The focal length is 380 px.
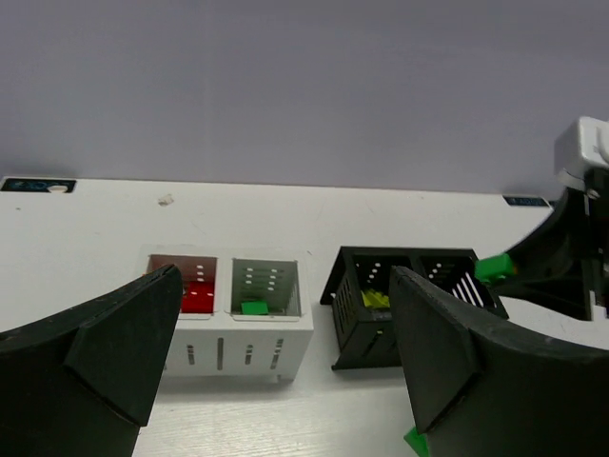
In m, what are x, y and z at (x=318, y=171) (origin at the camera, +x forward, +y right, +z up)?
(0.719, 0.040, 0.115)

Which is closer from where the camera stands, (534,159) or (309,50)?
(309,50)

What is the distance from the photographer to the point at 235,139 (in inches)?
25.24

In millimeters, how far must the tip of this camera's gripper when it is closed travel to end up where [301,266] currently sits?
288

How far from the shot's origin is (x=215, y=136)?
633 millimetres

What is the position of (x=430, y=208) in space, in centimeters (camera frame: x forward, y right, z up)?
(75.7, 27.1, 4.7)

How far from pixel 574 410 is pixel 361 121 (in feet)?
2.092

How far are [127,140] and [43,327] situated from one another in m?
0.601

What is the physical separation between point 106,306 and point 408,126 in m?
0.658

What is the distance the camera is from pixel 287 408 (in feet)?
1.478

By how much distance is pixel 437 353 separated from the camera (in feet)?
0.317

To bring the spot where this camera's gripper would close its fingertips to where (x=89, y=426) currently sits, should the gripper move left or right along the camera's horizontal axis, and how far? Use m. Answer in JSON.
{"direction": "left", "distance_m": 0.042}

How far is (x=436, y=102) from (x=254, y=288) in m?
0.449

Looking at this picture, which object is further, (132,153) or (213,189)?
(213,189)

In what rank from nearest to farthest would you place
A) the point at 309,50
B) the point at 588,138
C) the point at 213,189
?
the point at 588,138
the point at 309,50
the point at 213,189

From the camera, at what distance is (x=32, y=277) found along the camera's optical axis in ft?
1.677

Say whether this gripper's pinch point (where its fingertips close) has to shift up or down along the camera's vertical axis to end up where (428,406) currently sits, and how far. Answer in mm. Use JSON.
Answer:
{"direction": "down", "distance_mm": 32}

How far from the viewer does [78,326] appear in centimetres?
8.4

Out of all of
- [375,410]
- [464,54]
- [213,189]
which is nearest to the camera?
[375,410]

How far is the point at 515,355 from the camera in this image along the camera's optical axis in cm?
6.3

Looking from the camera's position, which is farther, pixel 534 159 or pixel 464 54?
pixel 534 159

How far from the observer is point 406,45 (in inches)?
22.05

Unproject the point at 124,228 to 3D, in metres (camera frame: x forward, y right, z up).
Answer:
(0.593, -0.276, 0.005)

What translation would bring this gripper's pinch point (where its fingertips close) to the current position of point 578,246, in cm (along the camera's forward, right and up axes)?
(10.7, 20.0, 0.7)

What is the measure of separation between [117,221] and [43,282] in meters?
0.140

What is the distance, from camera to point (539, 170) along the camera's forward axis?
2.628ft

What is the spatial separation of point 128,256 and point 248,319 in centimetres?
28.0
